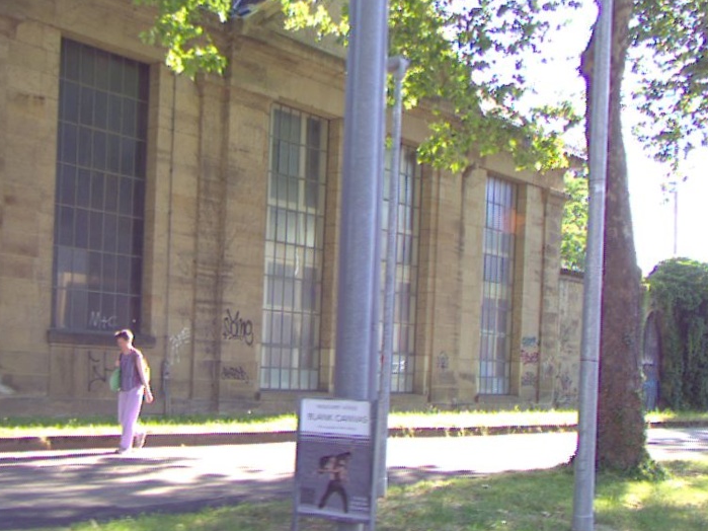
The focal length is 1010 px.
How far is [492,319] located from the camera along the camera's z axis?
1218 inches

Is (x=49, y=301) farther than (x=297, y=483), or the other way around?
(x=49, y=301)

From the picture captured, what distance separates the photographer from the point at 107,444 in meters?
14.1

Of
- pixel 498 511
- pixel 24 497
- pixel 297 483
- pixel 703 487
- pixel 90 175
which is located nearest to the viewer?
pixel 297 483

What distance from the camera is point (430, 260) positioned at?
2744 cm

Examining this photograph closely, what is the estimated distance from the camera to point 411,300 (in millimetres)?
27217

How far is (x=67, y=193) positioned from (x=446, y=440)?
8.42 m

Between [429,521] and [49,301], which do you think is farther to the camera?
[49,301]

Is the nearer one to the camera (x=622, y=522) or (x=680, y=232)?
(x=622, y=522)

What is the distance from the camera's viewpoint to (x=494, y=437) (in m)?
21.4

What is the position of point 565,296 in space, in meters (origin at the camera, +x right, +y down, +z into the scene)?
(6.60, 1.05, 34.33)

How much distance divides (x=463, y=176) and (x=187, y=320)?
10891 millimetres

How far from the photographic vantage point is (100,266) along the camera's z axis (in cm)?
1888

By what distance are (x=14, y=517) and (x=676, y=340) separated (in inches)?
1446

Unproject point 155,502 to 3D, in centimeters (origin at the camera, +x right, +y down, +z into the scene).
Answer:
(-194, 223, 963)

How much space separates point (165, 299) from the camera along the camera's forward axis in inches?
780

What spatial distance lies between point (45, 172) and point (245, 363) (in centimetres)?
608

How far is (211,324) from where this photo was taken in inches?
816

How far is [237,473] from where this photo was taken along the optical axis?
40.3 ft

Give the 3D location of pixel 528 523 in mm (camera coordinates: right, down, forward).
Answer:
(1586, 2301, 9602)

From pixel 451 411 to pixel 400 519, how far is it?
50.0ft

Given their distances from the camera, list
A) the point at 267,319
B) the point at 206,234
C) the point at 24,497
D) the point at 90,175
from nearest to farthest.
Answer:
the point at 24,497
the point at 90,175
the point at 206,234
the point at 267,319

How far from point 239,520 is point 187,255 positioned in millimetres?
12024
